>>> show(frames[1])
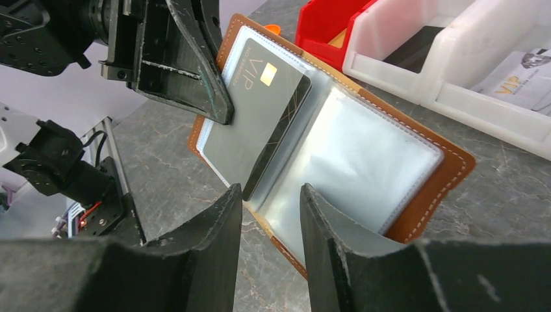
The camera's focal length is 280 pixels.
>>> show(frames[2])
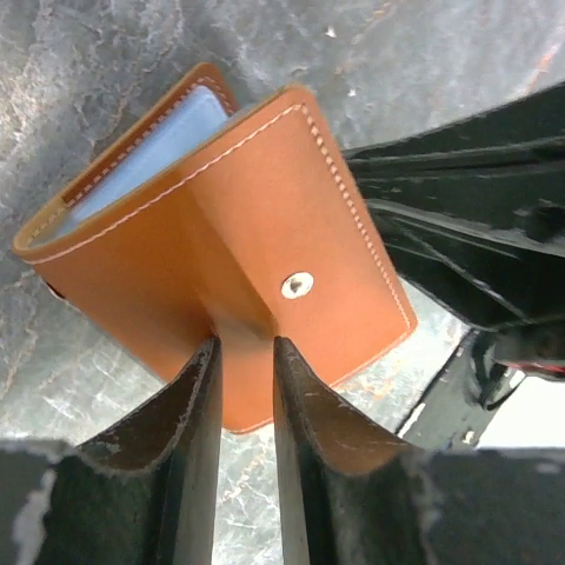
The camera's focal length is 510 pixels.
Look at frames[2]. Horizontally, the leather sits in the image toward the left.
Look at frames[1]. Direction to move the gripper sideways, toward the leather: right.
